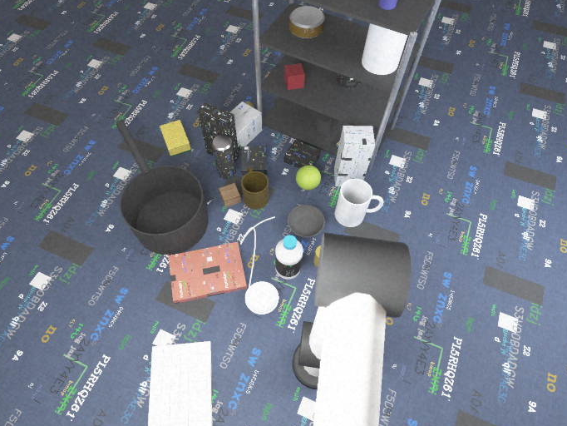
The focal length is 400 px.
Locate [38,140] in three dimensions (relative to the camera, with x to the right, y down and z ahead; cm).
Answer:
(-74.2, -22.0, 119.3)

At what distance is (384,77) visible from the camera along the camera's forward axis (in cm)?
92.8

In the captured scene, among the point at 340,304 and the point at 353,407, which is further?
the point at 340,304

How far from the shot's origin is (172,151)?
3.767ft

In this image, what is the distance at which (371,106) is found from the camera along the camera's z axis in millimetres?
1078

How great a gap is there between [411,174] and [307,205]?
0.327 metres

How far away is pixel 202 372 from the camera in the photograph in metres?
0.855

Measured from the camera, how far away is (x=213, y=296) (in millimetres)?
956

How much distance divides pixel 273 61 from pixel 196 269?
0.801m

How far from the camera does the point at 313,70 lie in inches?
45.13

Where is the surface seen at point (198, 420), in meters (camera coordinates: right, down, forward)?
(-0.174, 0.425, 0.808)

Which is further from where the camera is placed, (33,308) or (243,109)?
(243,109)

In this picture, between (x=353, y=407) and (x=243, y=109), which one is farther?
(x=243, y=109)

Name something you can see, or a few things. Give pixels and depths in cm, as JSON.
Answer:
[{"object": "block", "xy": [229, 195], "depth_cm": 106.0}, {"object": "sponge", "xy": [175, 138], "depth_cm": 115.5}, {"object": "mug", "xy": [355, 195], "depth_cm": 106.4}]

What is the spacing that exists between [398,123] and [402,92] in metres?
0.156

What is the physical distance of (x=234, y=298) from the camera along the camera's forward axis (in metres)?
0.955

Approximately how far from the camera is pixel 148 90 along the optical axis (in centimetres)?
130.7

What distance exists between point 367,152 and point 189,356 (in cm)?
63.5
